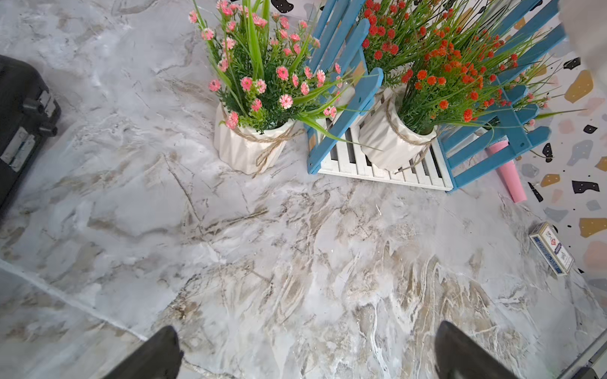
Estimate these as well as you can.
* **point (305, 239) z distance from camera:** 0.325 m.
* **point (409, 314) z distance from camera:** 0.338 m.
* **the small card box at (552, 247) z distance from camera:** 0.499 m.
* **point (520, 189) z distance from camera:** 0.536 m.
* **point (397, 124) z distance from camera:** 0.339 m.
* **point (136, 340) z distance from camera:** 0.225 m.
